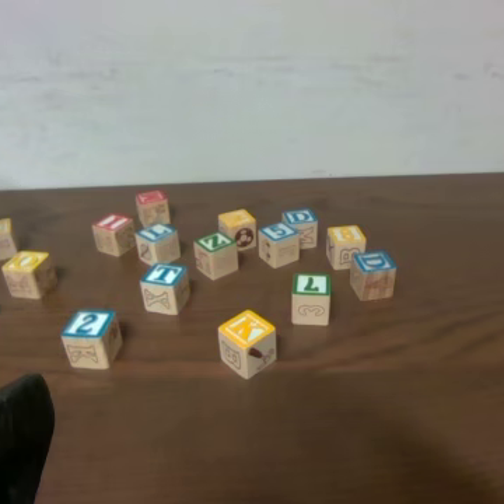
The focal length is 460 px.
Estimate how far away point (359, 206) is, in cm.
55.0
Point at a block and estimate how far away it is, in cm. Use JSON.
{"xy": [248, 352], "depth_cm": 30.5}
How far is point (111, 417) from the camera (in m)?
0.292
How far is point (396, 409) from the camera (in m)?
0.295
